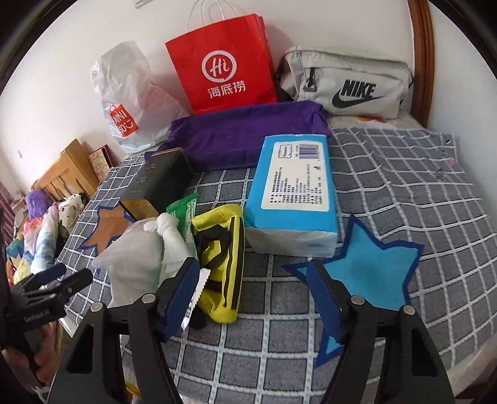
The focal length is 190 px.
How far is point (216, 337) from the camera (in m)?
0.160
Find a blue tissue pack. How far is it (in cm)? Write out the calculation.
Location: (290, 211)
Edge pixels: (248, 195), (335, 195)
Apparent size = 335 - 248 = 87 px
True size ≈ 8.6 cm
Depth = focal length × true size / apparent size = 190 × 8.6 / 87 = 18.8 cm
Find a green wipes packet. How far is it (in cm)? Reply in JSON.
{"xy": [182, 209], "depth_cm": 22.9}
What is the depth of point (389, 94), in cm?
30.8
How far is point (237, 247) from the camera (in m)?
0.154
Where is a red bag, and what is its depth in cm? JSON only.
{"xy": [223, 61], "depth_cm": 33.7}
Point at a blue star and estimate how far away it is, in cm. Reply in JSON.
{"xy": [375, 269], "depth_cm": 16.2}
